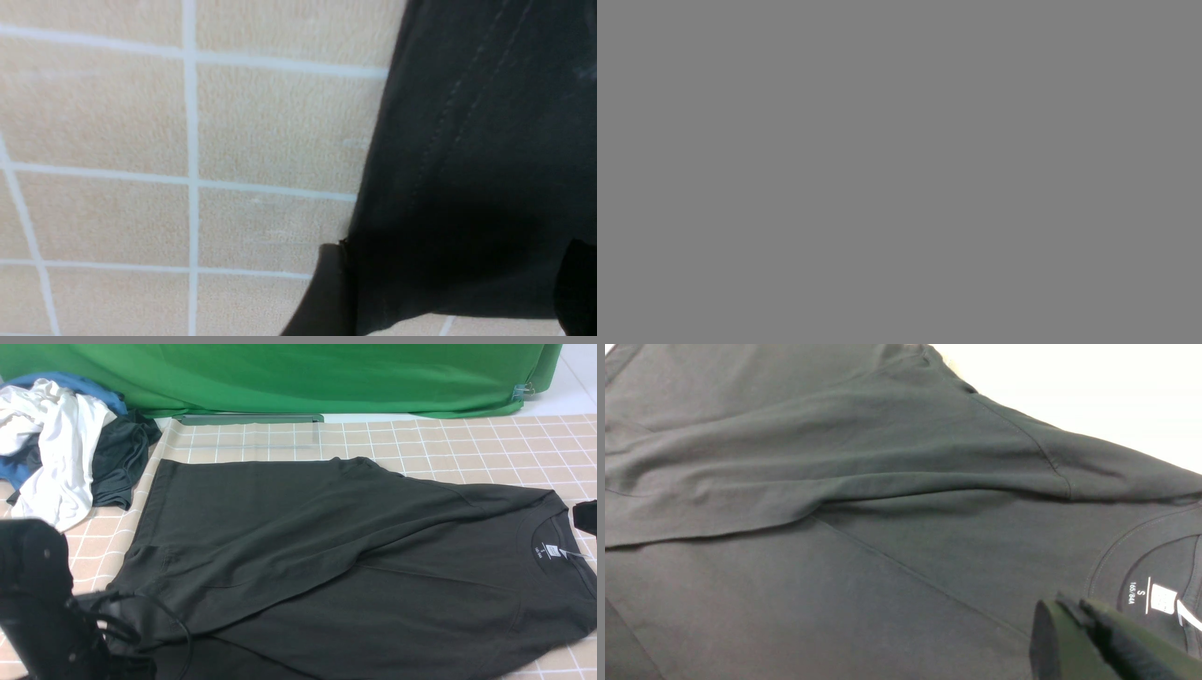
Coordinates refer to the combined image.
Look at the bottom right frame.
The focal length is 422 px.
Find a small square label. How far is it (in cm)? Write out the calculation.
Position in the image: (1164, 599)
Edge pixels: (1159, 610), (1166, 588)
Span in the image = sqrt((1166 - 1159)**2 + (610 - 588)**2) = 23 px
Real span ~ 1.8 cm
Distance = focal length * real span / span in the image = 422 * 1.8 / 23 = 33.0 cm
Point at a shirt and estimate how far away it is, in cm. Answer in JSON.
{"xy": [867, 577], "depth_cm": 35.5}
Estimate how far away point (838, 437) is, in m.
0.420
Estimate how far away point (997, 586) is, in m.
0.344
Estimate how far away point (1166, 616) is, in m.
0.321
